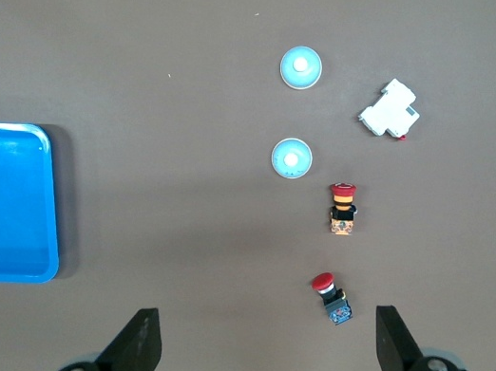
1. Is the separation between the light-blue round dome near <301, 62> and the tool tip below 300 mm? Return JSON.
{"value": false}
